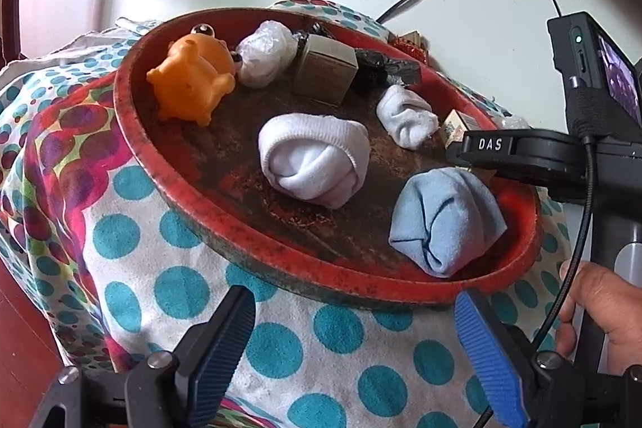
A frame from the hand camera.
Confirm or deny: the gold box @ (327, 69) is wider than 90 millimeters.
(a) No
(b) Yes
a
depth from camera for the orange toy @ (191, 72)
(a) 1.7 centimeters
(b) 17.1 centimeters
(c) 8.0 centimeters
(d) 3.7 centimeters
b
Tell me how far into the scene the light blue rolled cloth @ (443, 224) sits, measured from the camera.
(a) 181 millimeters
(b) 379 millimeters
a
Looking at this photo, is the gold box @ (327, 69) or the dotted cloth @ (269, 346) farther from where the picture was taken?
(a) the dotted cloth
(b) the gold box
b
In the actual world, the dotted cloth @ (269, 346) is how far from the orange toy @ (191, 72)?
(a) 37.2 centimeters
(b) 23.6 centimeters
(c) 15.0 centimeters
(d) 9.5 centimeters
c
